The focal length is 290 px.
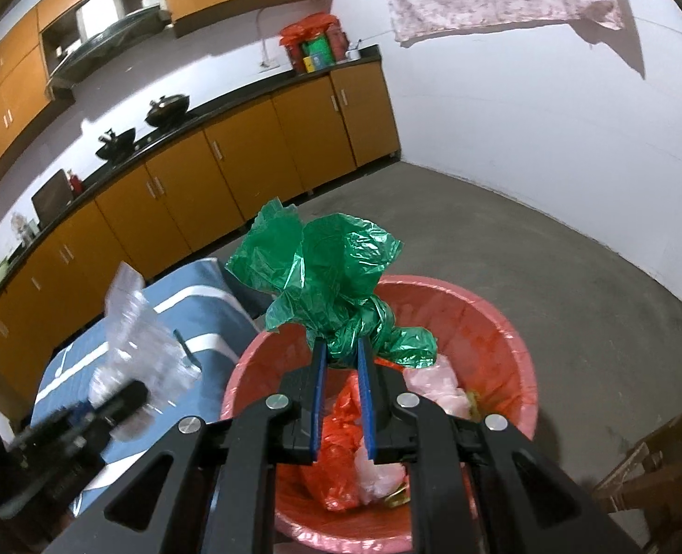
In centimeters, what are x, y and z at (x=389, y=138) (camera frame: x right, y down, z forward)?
(31.8, -91.8, 173.0)

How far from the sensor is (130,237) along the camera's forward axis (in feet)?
4.33

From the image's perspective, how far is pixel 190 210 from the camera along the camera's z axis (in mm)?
1434

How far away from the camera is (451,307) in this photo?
278mm

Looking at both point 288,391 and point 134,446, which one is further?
point 134,446

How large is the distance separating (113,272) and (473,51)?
224.1cm

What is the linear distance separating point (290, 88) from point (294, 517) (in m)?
1.71

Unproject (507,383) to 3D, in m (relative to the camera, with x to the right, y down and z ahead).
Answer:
(0.141, 0.091, 0.203)

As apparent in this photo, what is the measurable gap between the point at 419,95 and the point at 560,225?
3.342ft

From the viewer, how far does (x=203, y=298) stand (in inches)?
15.60

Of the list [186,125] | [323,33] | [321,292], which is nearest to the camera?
[321,292]

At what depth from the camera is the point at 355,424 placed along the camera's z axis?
0.967 feet

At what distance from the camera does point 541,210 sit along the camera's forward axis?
41.30 inches

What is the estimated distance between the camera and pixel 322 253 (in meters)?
0.12

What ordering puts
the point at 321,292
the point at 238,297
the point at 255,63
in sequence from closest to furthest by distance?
1. the point at 321,292
2. the point at 238,297
3. the point at 255,63

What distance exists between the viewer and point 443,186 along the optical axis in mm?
1463

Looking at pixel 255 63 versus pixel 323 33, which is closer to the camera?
pixel 323 33

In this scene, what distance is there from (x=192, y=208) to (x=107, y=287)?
2.572ft

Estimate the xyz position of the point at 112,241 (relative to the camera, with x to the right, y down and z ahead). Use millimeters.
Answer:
(-1325, -204, 1269)

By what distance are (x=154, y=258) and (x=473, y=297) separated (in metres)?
1.73

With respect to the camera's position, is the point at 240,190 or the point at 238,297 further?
the point at 240,190

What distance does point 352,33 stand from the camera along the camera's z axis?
143.6 cm

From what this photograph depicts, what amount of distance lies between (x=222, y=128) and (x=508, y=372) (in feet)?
5.22
